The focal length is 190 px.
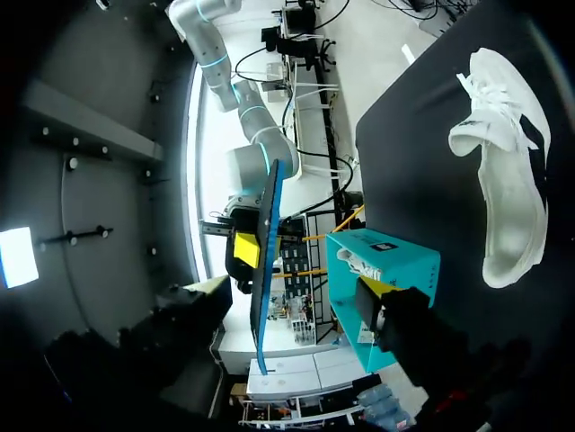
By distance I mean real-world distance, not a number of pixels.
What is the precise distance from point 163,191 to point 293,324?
3414 millimetres

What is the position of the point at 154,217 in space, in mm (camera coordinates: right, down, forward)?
(-2535, 109, 2838)

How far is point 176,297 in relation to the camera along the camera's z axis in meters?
0.07

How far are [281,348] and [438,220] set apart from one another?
342.5 cm

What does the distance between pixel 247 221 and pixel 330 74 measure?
344.4 centimetres

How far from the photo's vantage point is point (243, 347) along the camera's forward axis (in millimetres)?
2757

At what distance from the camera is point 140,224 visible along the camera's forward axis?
2.41m

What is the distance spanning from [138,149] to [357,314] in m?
3.17

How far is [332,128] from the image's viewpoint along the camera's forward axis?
122.48 inches

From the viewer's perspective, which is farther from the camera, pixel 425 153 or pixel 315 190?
pixel 315 190

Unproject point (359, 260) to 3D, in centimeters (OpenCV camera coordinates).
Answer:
(19.2, 13.8, 49.8)

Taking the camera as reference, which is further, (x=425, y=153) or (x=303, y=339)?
(x=303, y=339)

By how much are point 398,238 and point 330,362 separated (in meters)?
3.02

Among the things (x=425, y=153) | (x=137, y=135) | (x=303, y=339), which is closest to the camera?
(x=425, y=153)

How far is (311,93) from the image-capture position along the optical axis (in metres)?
2.65

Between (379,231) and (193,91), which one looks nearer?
(379,231)

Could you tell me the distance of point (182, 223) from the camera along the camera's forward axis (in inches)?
115.20

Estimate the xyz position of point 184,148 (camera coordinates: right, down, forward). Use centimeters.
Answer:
(-184.3, -107.3, 275.2)

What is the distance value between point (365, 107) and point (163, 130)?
3455 millimetres

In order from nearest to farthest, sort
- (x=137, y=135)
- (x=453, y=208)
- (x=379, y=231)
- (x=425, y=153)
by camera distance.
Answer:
(x=453, y=208)
(x=425, y=153)
(x=379, y=231)
(x=137, y=135)

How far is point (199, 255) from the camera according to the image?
9.452 feet

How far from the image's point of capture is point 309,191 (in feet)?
10.44

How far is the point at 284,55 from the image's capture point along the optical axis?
2701mm
